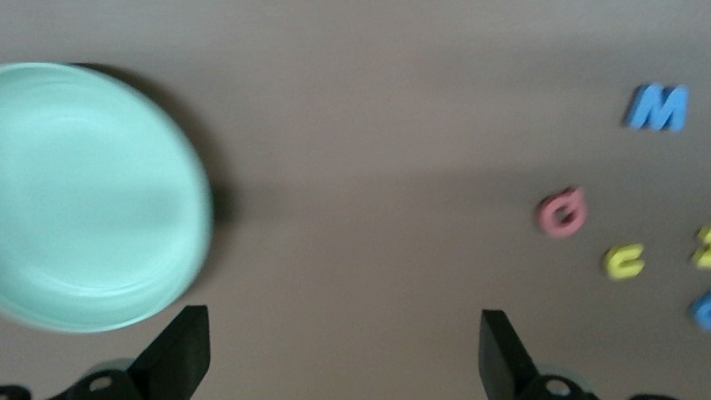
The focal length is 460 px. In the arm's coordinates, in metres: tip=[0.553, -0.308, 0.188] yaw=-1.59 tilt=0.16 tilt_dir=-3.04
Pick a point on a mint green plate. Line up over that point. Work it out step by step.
Mint green plate: pixel (102, 205)
Spot straight below the gripper: (355, 180)
Error right in the picture ≈ -0.191 m
Error up in the picture ≈ -0.016 m
Picture right, in the arm's axes = (cos(yaw), sin(yaw)) = (cos(-1.59), sin(-1.59)) = (-0.019, -1.000)
Picture up, in the arm's axes = (-sin(yaw), cos(yaw)) = (1.000, -0.019)
Move = error right · picture right + error up · picture up = -0.191 · (-0.019, -1.000) + (-0.016) · (1.000, -0.019) = (-0.012, 0.191) m
Target = tip + move = (0.553, -0.308) + (-0.012, 0.191) = (0.541, -0.117) m
Distance to move = √((-0.012)² + 0.191²) = 0.191 m
Already lined up (within 0.02 m)? 0.191 ≥ 0.02, so no
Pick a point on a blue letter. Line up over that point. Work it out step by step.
Blue letter: pixel (659, 106)
Spot straight below the gripper: (355, 180)
Error right in the picture ≈ 0.221 m
Error up in the picture ≈ 0.052 m
Picture right, in the arm's axes = (cos(yaw), sin(yaw)) = (cos(-1.59), sin(-1.59)) = (-0.019, -1.000)
Picture up, in the arm's axes = (-sin(yaw), cos(yaw)) = (1.000, -0.019)
Move = error right · picture right + error up · picture up = 0.221 · (-0.019, -1.000) + 0.052 · (1.000, -0.019) = (0.048, -0.222) m
Target = tip + move = (0.553, -0.308) + (0.048, -0.222) = (0.601, -0.530) m
Distance to move = √(0.048² + (-0.222)²) = 0.227 m
Already lined up (within 0.02 m)? 0.227 ≥ 0.02, so no
